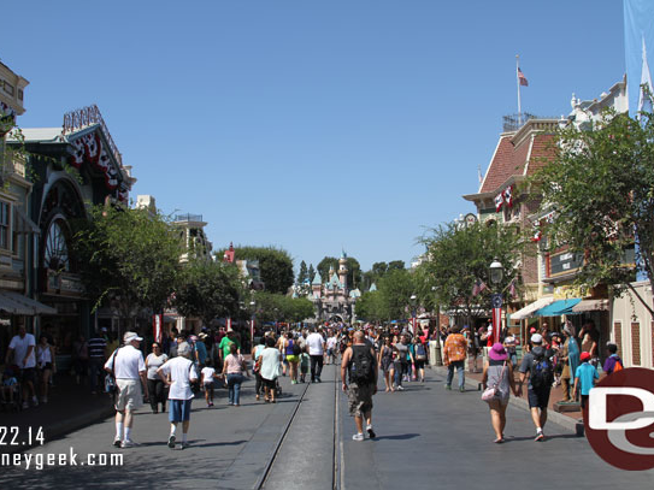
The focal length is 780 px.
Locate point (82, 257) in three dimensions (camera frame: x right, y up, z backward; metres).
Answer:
(-9.43, -0.46, -30.05)

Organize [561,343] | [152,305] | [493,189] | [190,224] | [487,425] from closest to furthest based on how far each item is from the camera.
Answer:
1. [487,425]
2. [561,343]
3. [152,305]
4. [493,189]
5. [190,224]

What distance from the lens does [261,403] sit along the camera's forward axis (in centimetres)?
1931

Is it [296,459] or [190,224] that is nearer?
[296,459]

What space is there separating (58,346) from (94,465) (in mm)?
22313

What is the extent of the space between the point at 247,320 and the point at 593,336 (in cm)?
4038

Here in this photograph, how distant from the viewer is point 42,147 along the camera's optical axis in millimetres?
29106

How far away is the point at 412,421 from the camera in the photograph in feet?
49.4

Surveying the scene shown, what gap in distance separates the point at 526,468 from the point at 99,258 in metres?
22.5

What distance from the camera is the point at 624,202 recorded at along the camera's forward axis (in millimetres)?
12934

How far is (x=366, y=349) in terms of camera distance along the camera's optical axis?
12.8 metres

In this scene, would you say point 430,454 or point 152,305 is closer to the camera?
point 430,454

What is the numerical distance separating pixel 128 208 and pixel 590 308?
17.2m

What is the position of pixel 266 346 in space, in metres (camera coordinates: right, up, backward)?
(-1.53, -2.56, -19.71)

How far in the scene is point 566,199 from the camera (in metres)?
13.1

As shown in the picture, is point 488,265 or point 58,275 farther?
point 488,265

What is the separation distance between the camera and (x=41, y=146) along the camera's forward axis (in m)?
29.0

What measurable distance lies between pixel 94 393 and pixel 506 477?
15098mm

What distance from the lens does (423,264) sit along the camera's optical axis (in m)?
36.3

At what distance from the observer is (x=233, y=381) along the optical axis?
62.2 ft

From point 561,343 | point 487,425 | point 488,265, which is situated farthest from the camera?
point 488,265

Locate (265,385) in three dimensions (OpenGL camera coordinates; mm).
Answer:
(-1552, -3563, -19668)

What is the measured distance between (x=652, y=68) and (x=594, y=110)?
27.5 ft
